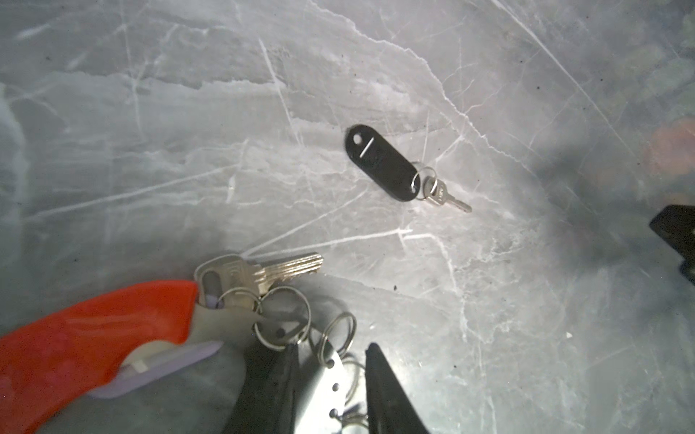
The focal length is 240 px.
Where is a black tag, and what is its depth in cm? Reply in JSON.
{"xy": [379, 165], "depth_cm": 12.9}
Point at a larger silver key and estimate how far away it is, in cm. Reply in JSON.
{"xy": [262, 272], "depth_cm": 10.6}
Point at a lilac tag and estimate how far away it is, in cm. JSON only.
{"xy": [165, 370], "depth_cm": 8.9}
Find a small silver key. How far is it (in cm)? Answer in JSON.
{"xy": [446, 197], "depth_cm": 14.3}
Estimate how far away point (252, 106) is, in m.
0.11
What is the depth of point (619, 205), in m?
0.21
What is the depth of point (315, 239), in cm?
11.6
